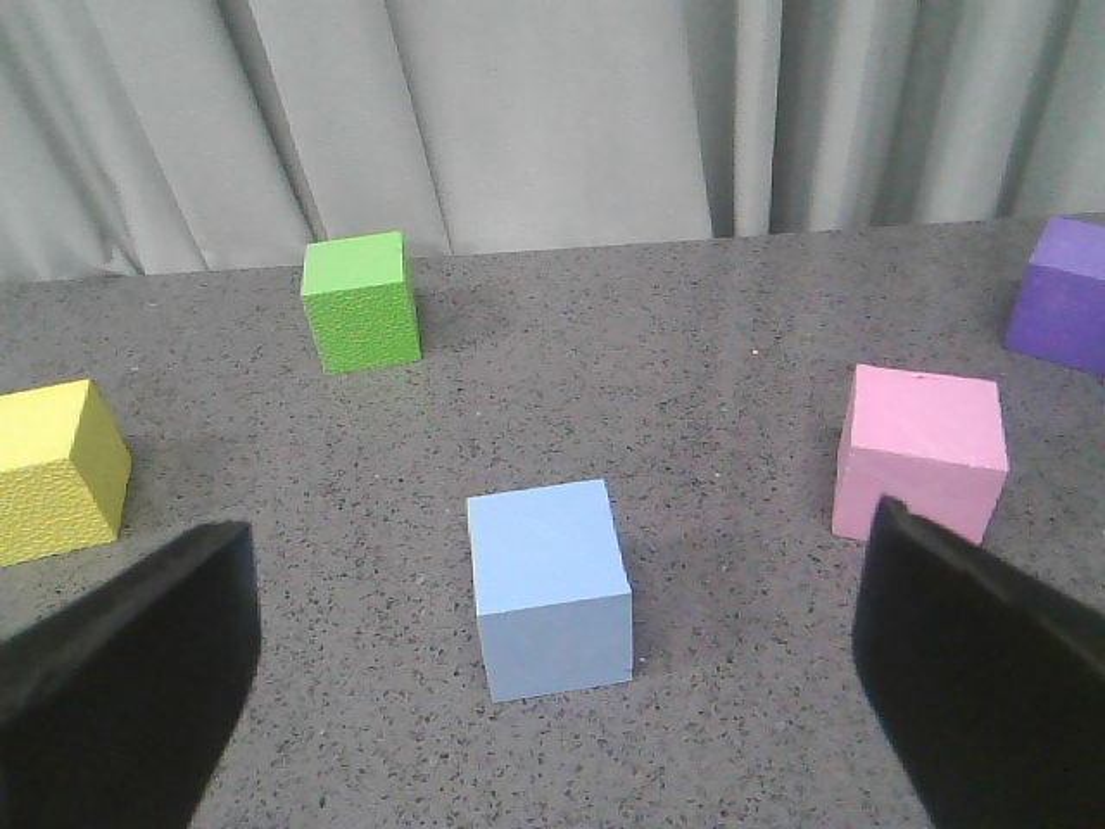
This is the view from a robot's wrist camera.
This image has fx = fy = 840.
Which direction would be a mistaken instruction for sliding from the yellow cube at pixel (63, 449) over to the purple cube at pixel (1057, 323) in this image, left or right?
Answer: left
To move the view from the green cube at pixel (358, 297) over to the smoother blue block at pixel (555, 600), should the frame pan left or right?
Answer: right
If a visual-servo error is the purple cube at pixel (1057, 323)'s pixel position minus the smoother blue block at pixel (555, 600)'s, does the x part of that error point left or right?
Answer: right
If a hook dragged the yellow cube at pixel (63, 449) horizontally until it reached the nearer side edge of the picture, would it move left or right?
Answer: left
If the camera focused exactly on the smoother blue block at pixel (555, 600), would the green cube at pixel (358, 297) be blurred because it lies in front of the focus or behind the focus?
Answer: behind the focus
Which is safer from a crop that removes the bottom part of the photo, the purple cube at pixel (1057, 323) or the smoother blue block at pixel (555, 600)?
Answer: the purple cube
